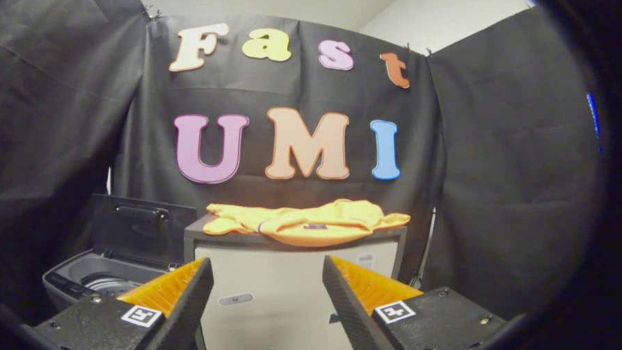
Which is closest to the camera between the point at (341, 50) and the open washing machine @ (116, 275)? open washing machine @ (116, 275)
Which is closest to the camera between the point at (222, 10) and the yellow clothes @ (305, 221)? yellow clothes @ (305, 221)
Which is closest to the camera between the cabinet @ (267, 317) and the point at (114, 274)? cabinet @ (267, 317)
